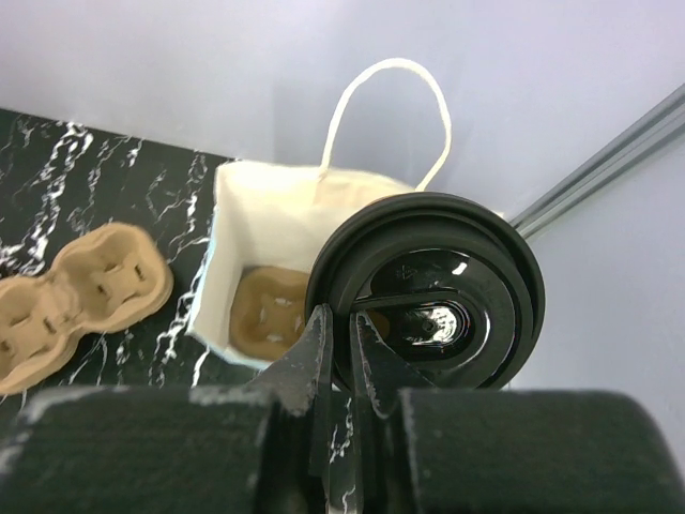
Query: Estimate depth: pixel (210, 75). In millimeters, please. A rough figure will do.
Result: 443mm
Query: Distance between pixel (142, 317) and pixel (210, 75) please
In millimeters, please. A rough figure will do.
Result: 271mm
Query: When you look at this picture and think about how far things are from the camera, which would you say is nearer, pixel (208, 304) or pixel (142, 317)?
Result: pixel (208, 304)
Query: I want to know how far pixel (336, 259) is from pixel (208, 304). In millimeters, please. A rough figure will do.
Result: 158mm
